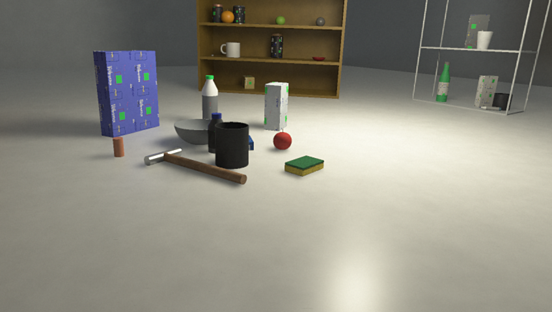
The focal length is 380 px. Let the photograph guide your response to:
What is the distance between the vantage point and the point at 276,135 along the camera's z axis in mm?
1181

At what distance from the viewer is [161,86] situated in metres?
2.520

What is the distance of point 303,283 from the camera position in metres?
0.549

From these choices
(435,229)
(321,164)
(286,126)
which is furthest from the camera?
(286,126)

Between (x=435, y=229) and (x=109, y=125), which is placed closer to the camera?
(x=435, y=229)

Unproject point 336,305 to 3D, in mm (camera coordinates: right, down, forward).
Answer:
(80, 200, 504)

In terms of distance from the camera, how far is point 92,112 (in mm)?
1639

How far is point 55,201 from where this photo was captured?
781 millimetres

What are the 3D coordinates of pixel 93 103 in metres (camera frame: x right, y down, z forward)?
(-0.900, -0.261, 1.862)

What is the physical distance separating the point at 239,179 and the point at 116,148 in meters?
0.406

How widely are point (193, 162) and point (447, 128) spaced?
1129 millimetres

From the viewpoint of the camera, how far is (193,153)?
1.132 metres

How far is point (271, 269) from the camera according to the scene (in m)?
0.578

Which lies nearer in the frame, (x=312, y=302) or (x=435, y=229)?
(x=312, y=302)

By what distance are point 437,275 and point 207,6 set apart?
2.236 metres

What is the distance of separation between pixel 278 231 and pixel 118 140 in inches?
23.73

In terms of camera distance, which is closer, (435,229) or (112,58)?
(435,229)

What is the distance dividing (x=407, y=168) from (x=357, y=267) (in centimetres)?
54.9

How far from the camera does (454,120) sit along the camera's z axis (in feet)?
5.779

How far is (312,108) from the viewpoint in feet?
6.370

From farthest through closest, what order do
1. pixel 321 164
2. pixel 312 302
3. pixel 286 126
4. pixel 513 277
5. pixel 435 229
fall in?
pixel 286 126 → pixel 321 164 → pixel 435 229 → pixel 513 277 → pixel 312 302

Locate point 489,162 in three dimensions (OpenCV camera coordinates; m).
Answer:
(0.648, 0.021, 1.145)

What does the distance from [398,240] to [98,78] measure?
104.2 cm
